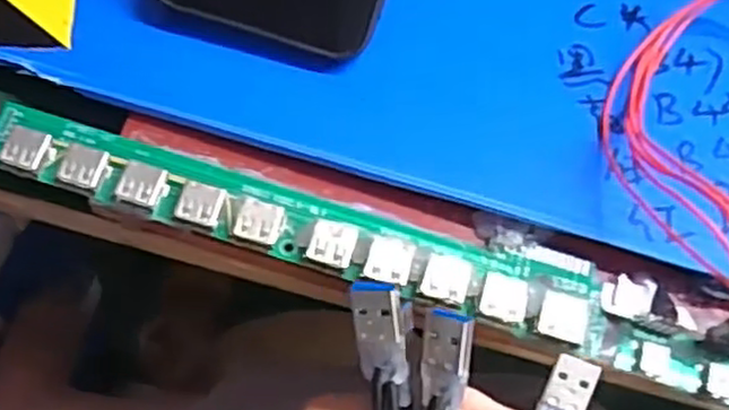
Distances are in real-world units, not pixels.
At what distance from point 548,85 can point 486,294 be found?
8.4cm

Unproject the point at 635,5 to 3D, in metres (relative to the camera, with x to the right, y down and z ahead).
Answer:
(0.095, -0.071, 0.303)

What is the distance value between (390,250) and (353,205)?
0.076 feet

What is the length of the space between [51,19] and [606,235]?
7.84 inches

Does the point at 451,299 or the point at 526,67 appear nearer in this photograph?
the point at 451,299

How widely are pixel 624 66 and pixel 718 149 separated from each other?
0.041 m

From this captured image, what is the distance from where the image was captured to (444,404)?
0.210 meters

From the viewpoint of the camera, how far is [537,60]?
0.285 metres

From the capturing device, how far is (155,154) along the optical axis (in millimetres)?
245

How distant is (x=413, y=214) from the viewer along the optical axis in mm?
254

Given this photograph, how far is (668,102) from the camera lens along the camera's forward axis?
28.1 centimetres

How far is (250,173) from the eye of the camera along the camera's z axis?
0.249 m

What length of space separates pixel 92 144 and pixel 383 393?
0.124 meters

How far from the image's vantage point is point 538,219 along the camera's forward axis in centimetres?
25.3

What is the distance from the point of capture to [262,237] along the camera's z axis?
23.3cm

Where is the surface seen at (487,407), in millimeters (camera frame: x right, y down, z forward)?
(35, 60, 227)

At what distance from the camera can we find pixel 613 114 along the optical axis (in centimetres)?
27.3

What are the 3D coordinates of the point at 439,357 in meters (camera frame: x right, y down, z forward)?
(0.020, 0.042, 0.209)

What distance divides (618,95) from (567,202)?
0.045 metres
